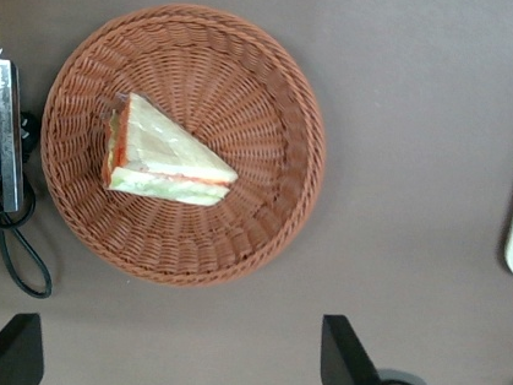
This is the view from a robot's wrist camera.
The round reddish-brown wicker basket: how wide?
29 cm

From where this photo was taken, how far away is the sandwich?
43 cm

